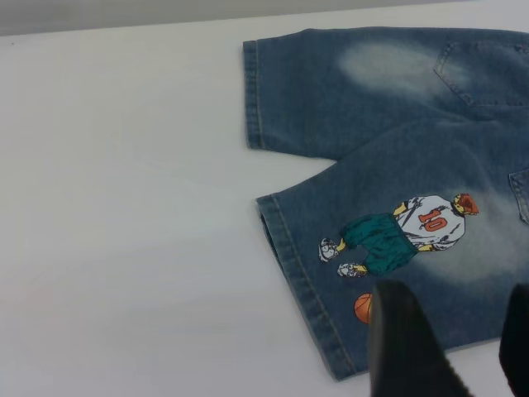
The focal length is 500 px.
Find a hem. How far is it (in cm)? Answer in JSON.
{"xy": [324, 331], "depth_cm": 44.5}
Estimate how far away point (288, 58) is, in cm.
65.3
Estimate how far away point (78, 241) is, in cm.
49.2
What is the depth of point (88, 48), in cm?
65.7
